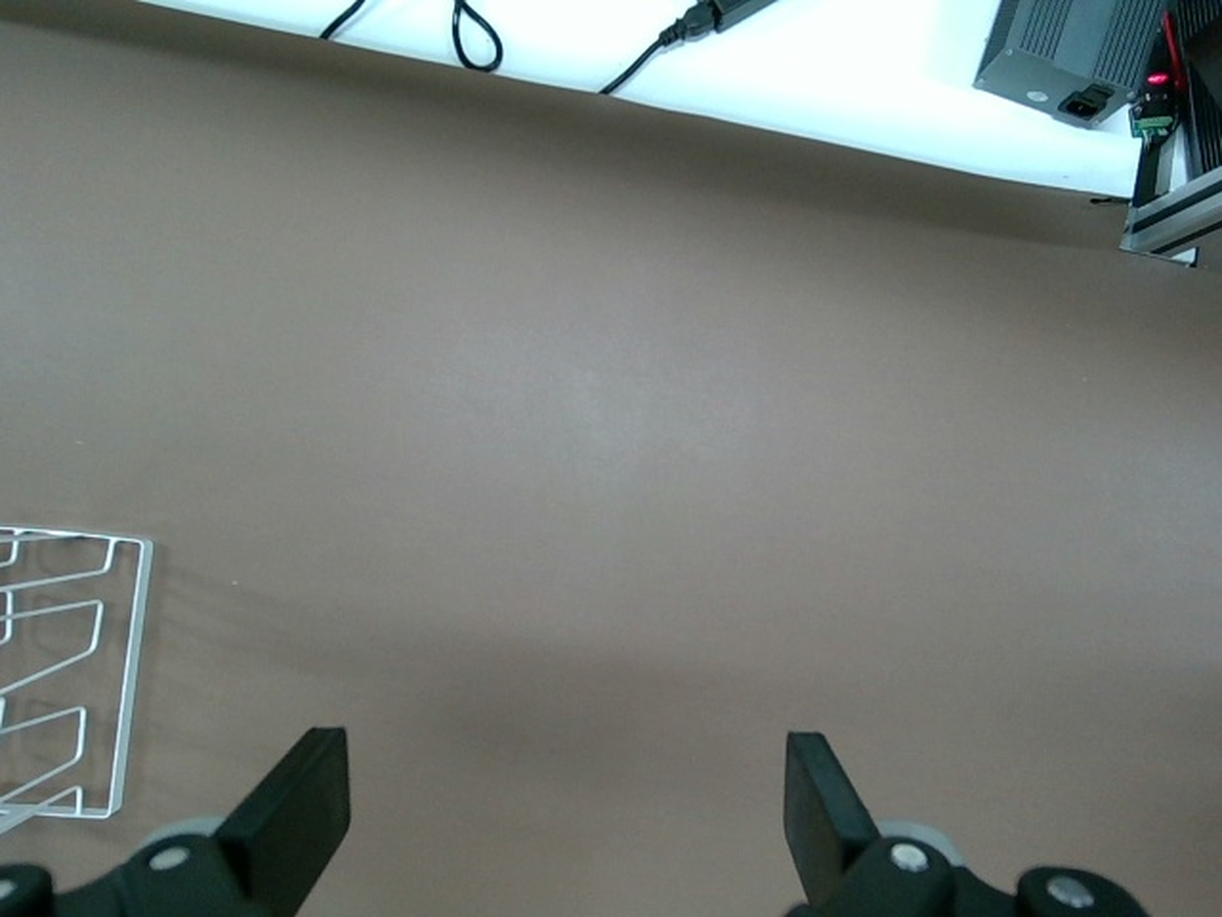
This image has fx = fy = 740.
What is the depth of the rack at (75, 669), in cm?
60.8
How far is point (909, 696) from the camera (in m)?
0.63
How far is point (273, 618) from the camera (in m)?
0.61
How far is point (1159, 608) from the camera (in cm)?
63.7
